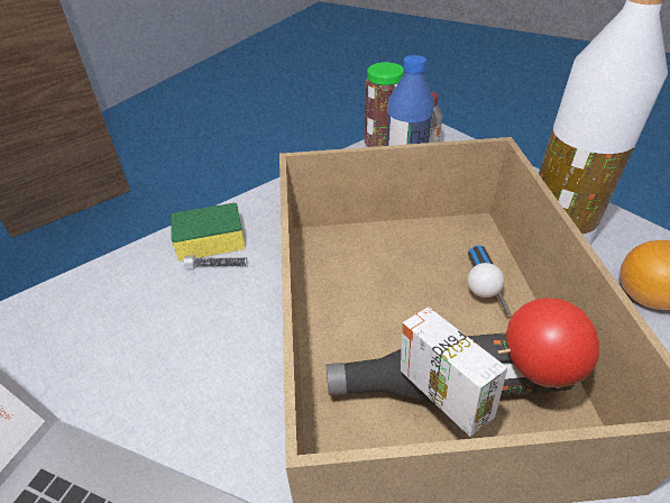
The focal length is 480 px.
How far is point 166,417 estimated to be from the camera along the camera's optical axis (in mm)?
476

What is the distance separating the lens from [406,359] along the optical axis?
41.9 cm

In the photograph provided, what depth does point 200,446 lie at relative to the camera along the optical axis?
0.453 metres

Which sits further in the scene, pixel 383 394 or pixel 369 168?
pixel 369 168

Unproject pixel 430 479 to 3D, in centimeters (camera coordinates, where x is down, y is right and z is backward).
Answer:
(16.7, 7.0, -35.2)

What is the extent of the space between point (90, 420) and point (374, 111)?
0.593 meters

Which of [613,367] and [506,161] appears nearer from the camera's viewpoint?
[613,367]

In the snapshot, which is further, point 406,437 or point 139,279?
point 139,279

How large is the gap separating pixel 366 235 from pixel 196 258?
0.756 ft

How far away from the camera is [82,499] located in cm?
40.6

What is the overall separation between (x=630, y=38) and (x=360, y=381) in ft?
1.366

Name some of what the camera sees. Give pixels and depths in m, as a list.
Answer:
- ball (485, 280): 0.537 m
- bolt (195, 262): 0.624 m
- bottle (606, 109): 0.499 m
- box (451, 369): 0.366 m

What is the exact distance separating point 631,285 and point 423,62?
0.375 meters

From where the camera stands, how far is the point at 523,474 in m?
0.360

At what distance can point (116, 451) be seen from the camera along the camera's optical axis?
1.436ft

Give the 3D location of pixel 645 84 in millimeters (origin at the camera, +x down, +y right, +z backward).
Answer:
(-163, 303, -478)

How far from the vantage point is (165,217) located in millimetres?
2013

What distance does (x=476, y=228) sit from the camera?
2.219 ft
